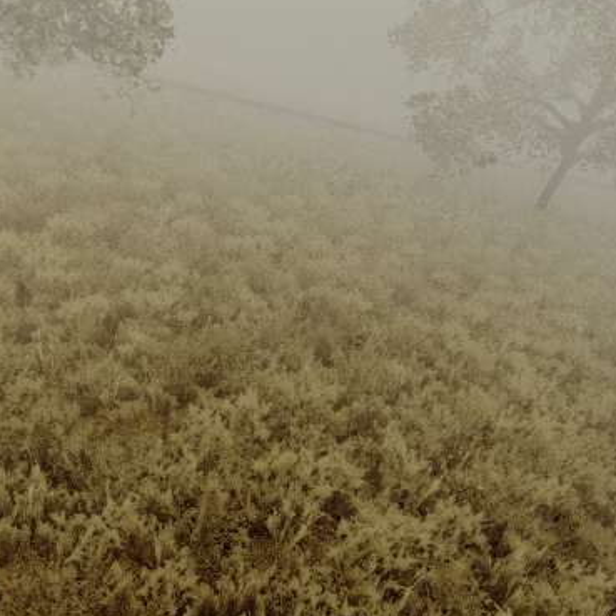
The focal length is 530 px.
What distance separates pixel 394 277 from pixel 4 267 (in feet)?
20.5

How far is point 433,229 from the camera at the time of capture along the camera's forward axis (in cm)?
1516

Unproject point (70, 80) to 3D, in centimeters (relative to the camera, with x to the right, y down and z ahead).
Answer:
(-1090, -1026, 2436)

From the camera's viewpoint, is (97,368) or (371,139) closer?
(97,368)

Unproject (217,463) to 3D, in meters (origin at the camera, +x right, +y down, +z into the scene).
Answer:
(-0.79, 1.35, 4.46)

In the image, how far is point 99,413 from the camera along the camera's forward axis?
16.6ft

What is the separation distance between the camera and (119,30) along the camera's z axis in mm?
11988

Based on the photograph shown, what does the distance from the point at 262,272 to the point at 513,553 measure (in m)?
5.23

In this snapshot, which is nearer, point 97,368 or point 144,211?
point 97,368

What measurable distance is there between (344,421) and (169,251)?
15.6 ft

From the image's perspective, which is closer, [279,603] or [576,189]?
[279,603]

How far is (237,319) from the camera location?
23.8ft

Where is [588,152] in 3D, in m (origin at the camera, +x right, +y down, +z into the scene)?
(10.64, -5.84, 22.50)

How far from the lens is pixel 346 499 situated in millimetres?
4645

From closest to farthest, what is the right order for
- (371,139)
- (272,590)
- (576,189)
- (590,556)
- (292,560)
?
1. (272,590)
2. (292,560)
3. (590,556)
4. (371,139)
5. (576,189)

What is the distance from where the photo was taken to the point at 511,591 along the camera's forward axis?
4.37 meters

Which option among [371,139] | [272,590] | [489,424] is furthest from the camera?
[371,139]

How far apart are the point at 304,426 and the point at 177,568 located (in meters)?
2.28

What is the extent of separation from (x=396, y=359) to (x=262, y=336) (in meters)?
1.74

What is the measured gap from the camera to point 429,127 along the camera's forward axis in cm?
2108

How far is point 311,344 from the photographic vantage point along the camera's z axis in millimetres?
6891

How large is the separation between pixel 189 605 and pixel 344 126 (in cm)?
3338

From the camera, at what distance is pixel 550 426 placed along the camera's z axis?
5.98 meters
